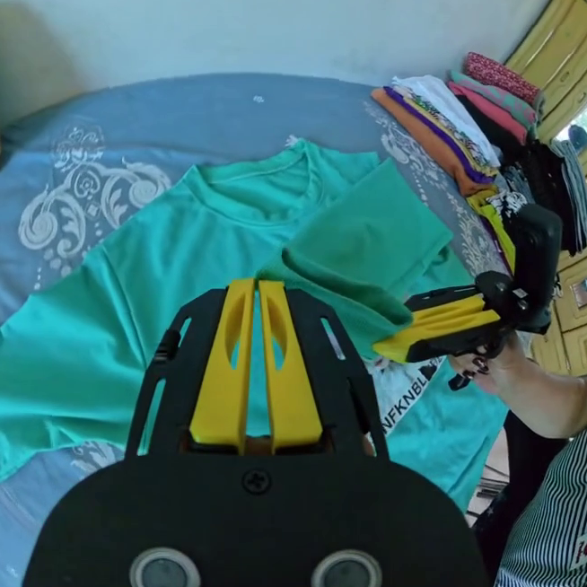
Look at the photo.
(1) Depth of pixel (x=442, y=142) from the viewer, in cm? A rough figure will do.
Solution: 68
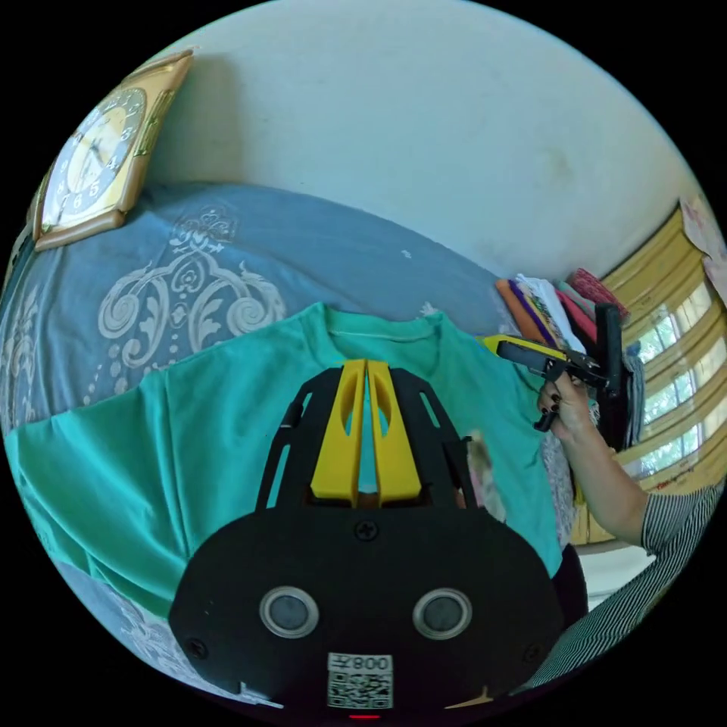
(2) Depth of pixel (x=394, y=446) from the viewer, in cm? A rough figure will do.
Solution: 8
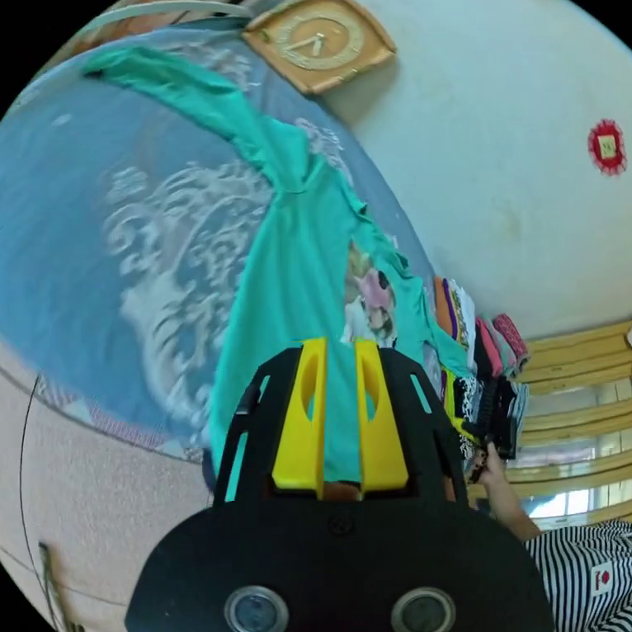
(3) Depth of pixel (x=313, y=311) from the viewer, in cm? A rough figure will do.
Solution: 43
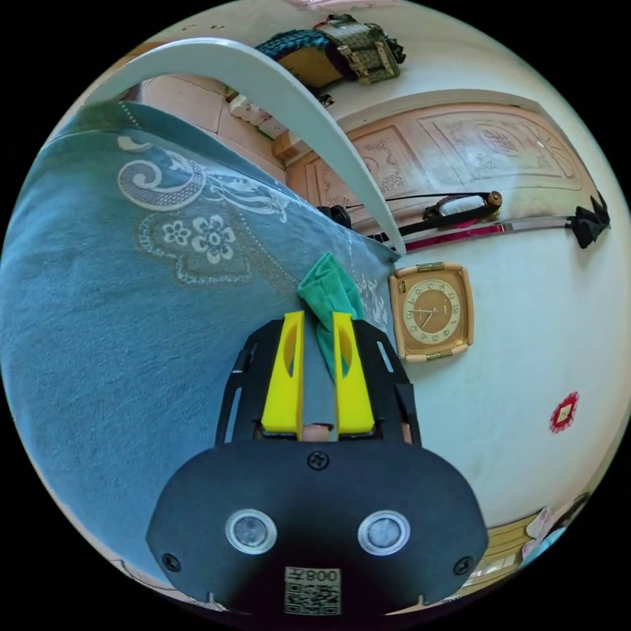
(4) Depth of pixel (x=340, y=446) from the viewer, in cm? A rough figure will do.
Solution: 5
